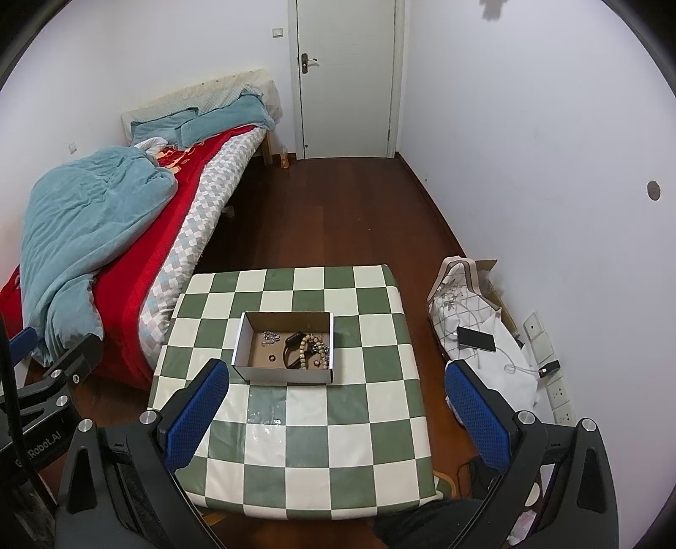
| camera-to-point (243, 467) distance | 36.5 cm |
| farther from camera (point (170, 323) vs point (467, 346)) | point (467, 346) |
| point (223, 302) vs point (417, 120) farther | point (417, 120) |
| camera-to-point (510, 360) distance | 71.3 cm |
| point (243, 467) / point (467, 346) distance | 75.5 cm |
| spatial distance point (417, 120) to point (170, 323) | 205.0 cm |
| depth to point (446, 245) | 146.6 cm |
